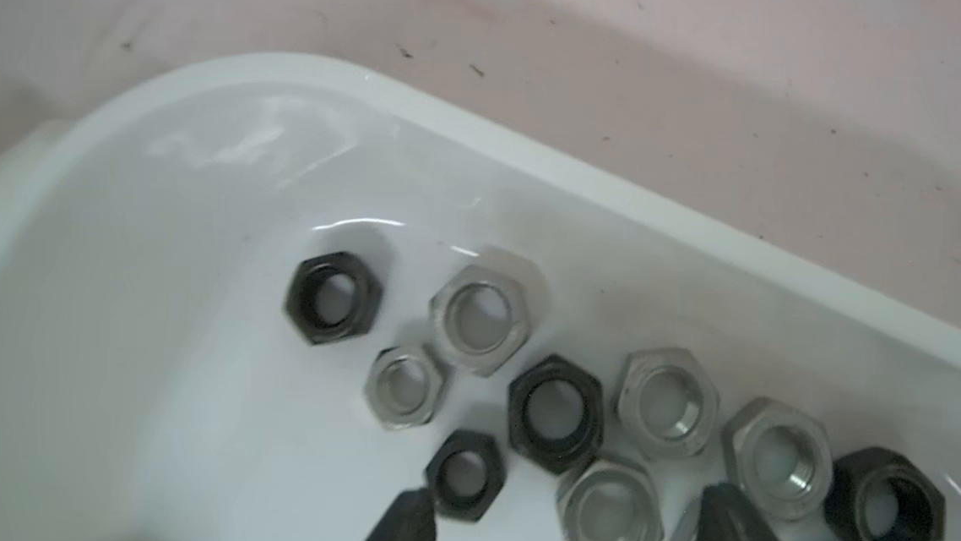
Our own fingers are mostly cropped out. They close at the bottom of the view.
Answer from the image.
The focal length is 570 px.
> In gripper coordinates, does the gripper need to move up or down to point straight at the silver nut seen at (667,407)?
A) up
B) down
B) down
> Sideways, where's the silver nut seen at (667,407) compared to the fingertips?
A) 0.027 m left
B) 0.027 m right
B) 0.027 m right
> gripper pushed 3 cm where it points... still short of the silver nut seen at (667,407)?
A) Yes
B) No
A) Yes
